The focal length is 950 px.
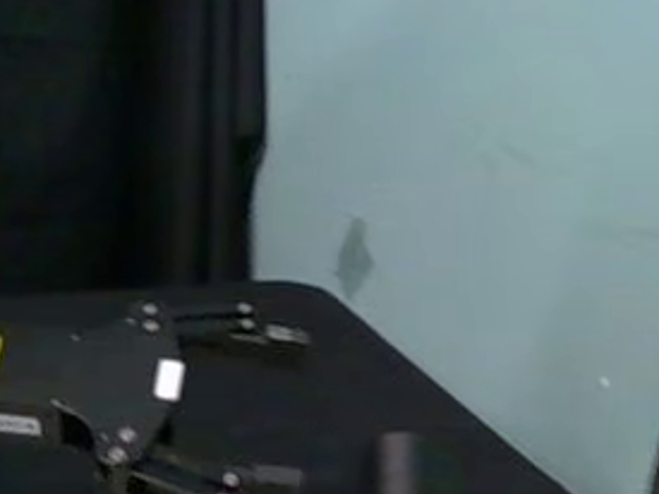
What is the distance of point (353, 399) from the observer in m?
0.674

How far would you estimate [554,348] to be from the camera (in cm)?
59.1

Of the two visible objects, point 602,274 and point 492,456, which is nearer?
point 602,274

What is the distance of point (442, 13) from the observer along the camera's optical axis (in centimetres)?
68.8

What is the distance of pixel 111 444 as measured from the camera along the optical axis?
34.6 centimetres

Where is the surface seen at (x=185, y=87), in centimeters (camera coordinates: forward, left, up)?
(94.0, 13.7, 15.1)

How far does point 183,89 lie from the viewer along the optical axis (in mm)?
941

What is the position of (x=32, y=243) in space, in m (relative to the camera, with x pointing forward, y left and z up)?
(0.974, 0.300, 0.002)

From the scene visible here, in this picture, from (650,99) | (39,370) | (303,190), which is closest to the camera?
(39,370)

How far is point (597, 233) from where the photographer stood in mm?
552

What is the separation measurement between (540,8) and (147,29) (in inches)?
19.38

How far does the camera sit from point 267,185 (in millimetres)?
988

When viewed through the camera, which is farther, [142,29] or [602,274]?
[142,29]

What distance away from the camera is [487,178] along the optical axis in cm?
65.0

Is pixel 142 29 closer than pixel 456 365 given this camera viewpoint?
No

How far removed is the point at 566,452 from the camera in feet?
1.897

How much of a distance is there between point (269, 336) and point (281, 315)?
414 millimetres

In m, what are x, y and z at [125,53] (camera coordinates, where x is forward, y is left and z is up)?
(0.978, 0.202, 0.189)

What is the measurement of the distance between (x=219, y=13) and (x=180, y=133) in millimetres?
118

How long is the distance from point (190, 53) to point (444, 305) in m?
0.389

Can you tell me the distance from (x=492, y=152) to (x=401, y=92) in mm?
127

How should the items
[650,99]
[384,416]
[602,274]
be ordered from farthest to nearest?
[384,416], [602,274], [650,99]

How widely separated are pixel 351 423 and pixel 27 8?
53.2 cm
